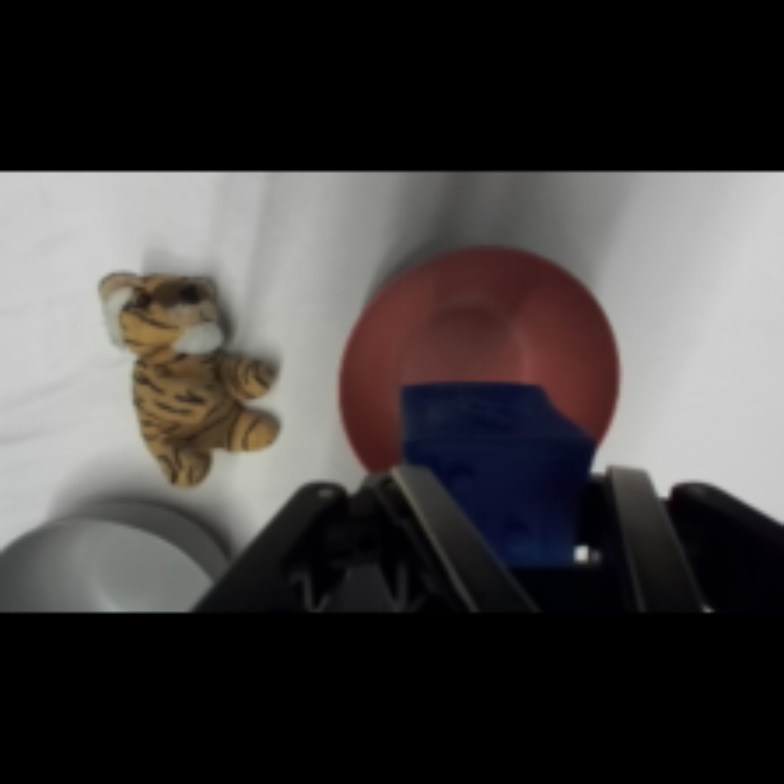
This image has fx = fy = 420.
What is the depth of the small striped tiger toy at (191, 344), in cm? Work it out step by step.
True span ≈ 12.6 cm
Endpoints: (169, 274), (225, 451)
Apparent span = sqrt((225 - 169)^2 + (451 - 274)^2) = 186 px
Distance = focal length * true span / apparent span = 420 * 12.6 / 186 = 28.5 cm
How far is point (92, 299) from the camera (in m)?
0.302
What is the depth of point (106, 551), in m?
0.345
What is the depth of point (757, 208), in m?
0.300
